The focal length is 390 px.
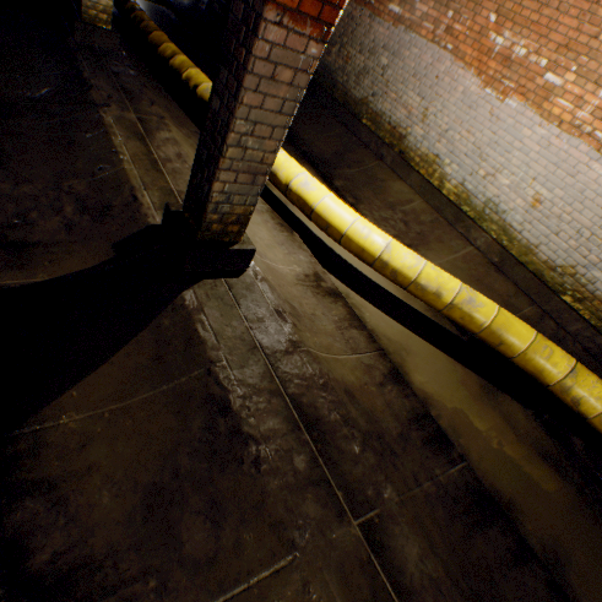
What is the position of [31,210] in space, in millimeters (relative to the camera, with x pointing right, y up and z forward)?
(-2442, 813, 3402)

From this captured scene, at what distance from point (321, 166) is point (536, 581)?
6.37 meters

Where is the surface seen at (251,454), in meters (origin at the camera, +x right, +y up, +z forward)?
(-0.31, -0.93, 2.32)

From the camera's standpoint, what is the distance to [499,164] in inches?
246

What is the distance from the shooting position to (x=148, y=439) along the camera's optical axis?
2354 mm

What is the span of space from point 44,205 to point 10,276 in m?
0.96

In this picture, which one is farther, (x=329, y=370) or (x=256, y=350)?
(x=329, y=370)

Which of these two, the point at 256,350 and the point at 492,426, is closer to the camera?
the point at 256,350

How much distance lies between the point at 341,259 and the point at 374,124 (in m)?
3.99

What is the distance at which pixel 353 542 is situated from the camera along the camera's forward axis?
221cm

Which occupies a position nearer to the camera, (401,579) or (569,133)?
(401,579)

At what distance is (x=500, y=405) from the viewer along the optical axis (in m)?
4.58

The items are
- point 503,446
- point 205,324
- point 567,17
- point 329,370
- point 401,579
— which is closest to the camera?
point 401,579

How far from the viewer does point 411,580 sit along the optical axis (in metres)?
2.20

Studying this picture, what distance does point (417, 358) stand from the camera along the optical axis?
4.54 m

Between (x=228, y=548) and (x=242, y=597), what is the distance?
23 centimetres

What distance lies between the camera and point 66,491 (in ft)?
6.70

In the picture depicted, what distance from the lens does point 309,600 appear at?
6.30ft

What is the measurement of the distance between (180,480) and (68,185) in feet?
10.2

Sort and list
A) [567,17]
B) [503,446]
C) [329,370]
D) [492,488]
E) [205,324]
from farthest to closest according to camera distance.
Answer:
[567,17] > [503,446] > [492,488] > [329,370] > [205,324]

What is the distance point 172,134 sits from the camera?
487 centimetres

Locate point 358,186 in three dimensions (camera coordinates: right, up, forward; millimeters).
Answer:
(987, 2010, 7147)

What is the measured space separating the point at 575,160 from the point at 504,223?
1.13 meters
